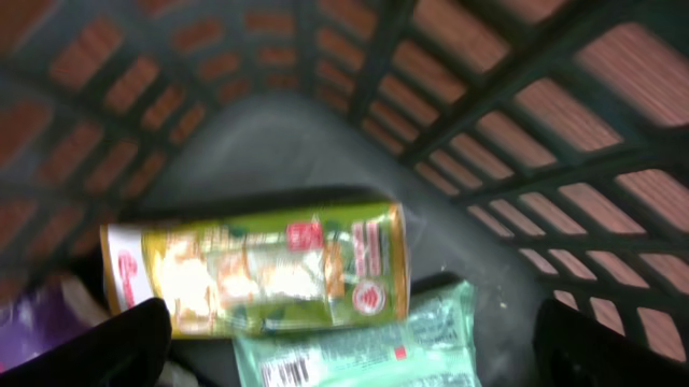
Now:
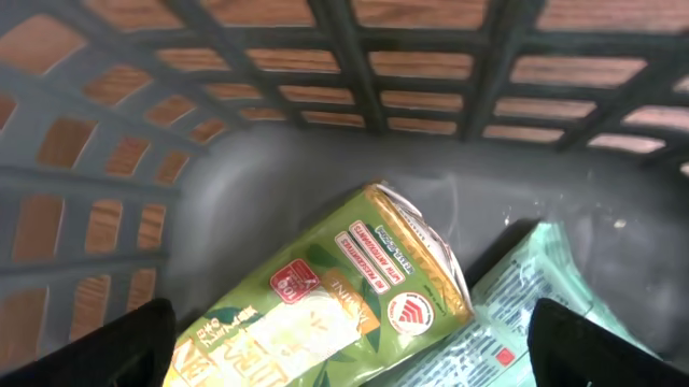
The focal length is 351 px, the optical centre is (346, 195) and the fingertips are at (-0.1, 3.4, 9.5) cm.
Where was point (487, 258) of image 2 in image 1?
[416, 285]
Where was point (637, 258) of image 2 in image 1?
[500, 331]
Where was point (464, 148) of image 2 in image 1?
[449, 208]
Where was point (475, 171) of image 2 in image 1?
[444, 225]
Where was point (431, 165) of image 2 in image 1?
[421, 205]
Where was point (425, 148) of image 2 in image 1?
[425, 192]
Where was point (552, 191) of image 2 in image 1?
[479, 265]
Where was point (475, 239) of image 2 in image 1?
[416, 268]
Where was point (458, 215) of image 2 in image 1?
[415, 246]
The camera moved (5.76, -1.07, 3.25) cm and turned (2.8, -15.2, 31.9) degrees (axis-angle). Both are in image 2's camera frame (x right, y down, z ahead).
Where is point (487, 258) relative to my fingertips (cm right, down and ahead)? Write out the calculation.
Match in image 1: (416, 285)
Lens distortion: small
With the camera's turn undone = (416, 285) rotated by (-2.8, 15.2, -31.9) degrees = (566, 229)
Parallax in x = 566 - 487 = 79 px
Pixels from centre = 566 - 346 = 220 px
Depth = (focal length × move right - pixels from centre × move ahead) / parallax = (351 × 5.76 - 220 × 3.25) / 79 = (2021.76 - 715) / 79 = 1306.76 / 79 = 16.5 cm
Right of the camera = (x - centre x) × depth / focal length = (487 - 346) × 16.5 / 351 = 6.6 cm
Down from the camera = (y - centre y) × depth / focal length = (258 - 195) × 16.5 / 351 = 3.0 cm
From the fingertips = (right, down, depth) - fingertips = (6.6, 3.0, 16.5) - (-0.1, 3.4, 9.5) = (6.7, -0.4, 7.0) cm
Would the fingertips close on that exact spot? no
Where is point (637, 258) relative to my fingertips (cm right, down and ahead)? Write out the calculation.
Match in image 1: (500, 331)
Lens distortion: small
With the camera's turn undone = (500, 331) rotated by (-2.8, 15.2, -31.9) degrees = (699, 226)
Parallax in x = 699 - 637 = 62 px
Pixels from centre = 699 - 346 = 353 px
Depth = (focal length × move right - pixels from centre × move ahead) / parallax = (351 × 5.76 - 353 × 3.25) / 62 = (2021.76 - 1147.25) / 62 = 874.51 / 62 = 14.1 cm
Right of the camera ≈ 11.9 cm
Down from the camera ≈ 2.6 cm
From the fingertips = (right, down, depth) - fingertips = (11.9, 2.6, 14.1) - (-0.1, 3.4, 9.5) = (12.0, -0.8, 4.6) cm
Would the fingertips close on that exact spot? no
